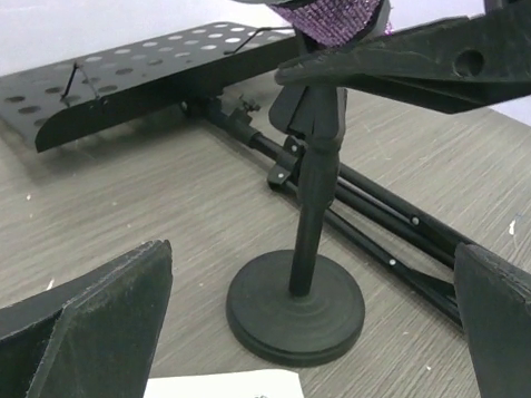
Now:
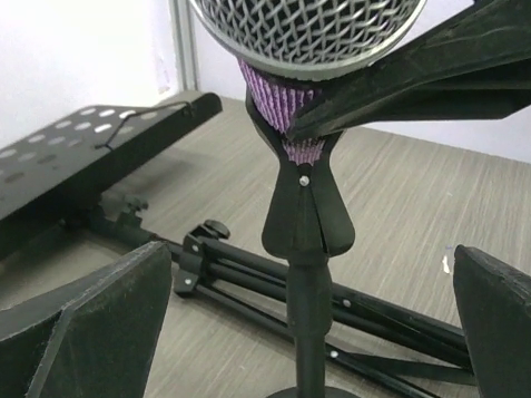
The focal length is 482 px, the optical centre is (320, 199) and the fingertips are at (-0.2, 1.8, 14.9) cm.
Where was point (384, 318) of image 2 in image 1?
[444, 240]
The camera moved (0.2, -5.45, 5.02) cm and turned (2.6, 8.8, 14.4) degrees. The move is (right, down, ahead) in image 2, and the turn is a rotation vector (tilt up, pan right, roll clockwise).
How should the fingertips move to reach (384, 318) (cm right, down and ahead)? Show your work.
Same point in image 1: (444, 240)
Lens distortion: small
Without the rotation = (444, 240) rotated by (-2.6, -8.8, -14.4) degrees = (377, 238)
Shift in y = 238 − 318 = -80 px
Pixels from centre = 238 − 199 = 39 px
Depth = (focal length × move down − pixels from centre × move ahead) / shift = (482 × (-5.45) − 39 × 5.02) / (-80) = (-2626.9 − 195.78) / (-80) = -2822.68 / (-80) = 35.3 cm
Right of the camera = (x − centre x) × depth / focal length = (384 − 320) × 35.3 / 482 = 4.7 cm
Down from the camera = (y − centre y) × depth / focal length = (318 − 199) × 35.3 / 482 = 8.7 cm
Offset = (right, down, depth) − fingertips = (4.7, 8.7, 35.3) − (-0.2, 1.8, 14.9) = (4.9, 6.9, 20.4) cm
Would the fingertips close on that exact spot? no
